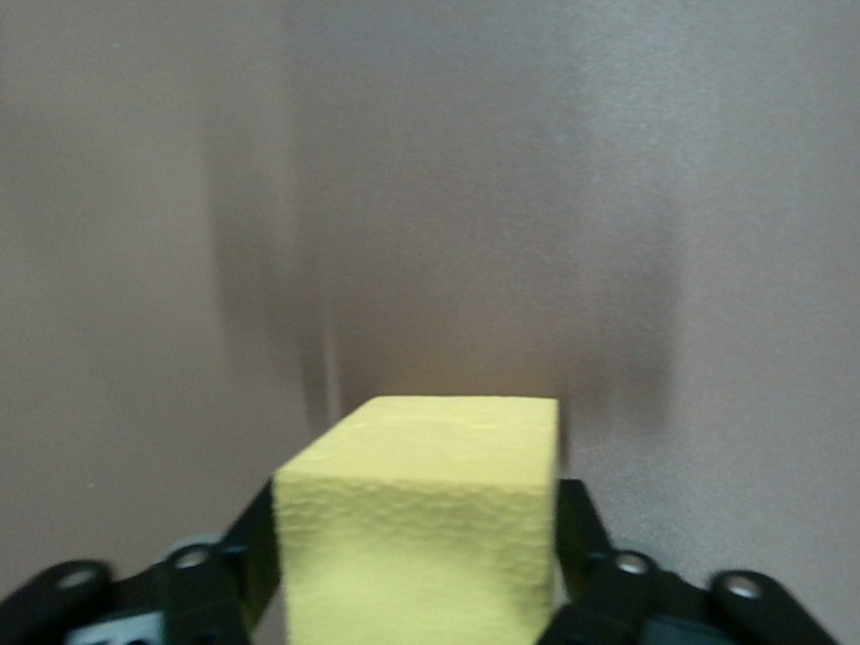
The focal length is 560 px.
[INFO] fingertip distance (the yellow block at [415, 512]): 0.056 m
